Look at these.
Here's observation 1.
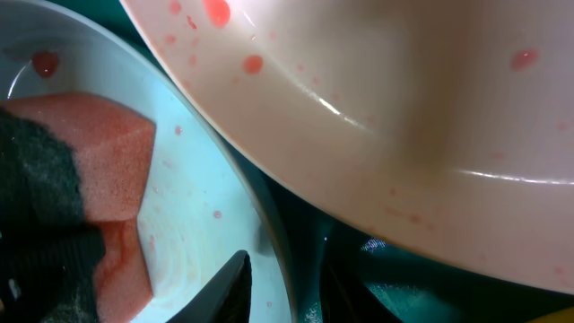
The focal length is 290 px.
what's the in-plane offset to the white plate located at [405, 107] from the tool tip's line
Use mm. right by 28 mm / up by 55 mm
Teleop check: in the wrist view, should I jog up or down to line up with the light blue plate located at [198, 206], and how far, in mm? up by 13 mm
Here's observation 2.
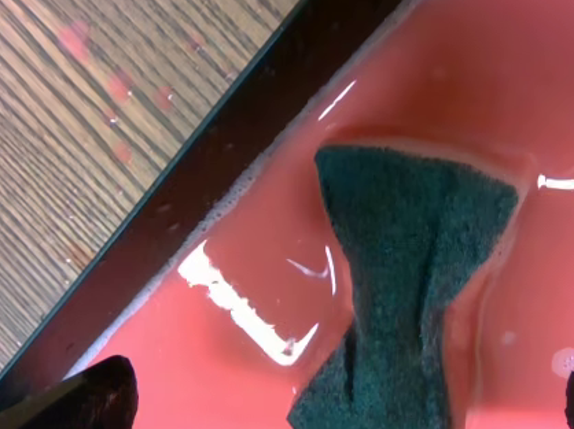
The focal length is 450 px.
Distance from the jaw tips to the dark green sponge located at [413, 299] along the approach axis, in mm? about 17 mm
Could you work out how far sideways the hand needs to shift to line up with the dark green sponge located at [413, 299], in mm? right by 15 mm
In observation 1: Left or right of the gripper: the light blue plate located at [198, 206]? left
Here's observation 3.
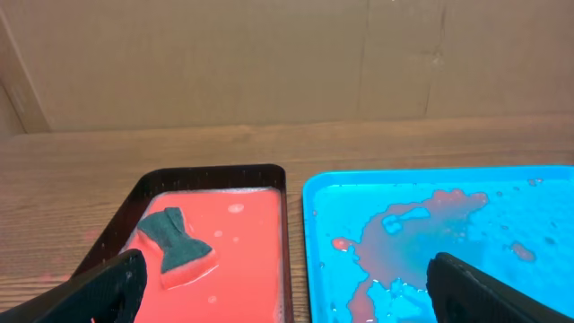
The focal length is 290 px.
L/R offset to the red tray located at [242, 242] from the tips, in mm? left by 50 mm
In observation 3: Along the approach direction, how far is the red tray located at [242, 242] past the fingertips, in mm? about 181 mm
